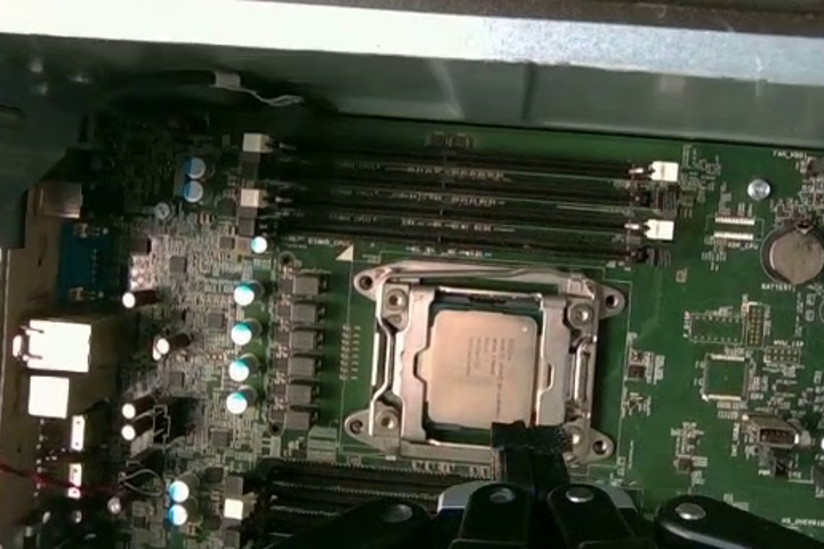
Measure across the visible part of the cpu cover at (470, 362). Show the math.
True size: about 8.5 cm
Edges: (371, 357), (594, 370)
Size in the image = sqrt((594 - 371)^2 + (370 - 357)^2) = 223 px
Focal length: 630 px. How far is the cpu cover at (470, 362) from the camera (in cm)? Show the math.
Distance from the camera = focal length * true size / size in the image = 630 * 8.5 / 223 = 24.0 cm
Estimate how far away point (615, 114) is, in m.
0.20
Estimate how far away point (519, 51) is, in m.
0.09
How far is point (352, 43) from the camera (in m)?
0.09
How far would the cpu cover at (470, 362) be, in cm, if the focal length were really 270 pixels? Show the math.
Distance from the camera = focal length * true size / size in the image = 270 * 8.5 / 223 = 10.3 cm
